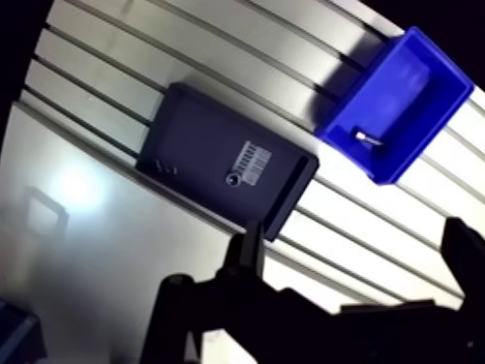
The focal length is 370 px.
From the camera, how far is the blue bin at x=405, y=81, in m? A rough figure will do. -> 0.44 meters
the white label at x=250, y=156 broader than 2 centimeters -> Yes
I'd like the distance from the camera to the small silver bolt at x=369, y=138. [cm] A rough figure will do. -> 46 centimeters
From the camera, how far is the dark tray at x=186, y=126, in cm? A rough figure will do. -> 46 centimeters
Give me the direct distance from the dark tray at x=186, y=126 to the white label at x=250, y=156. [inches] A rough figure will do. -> 4 inches
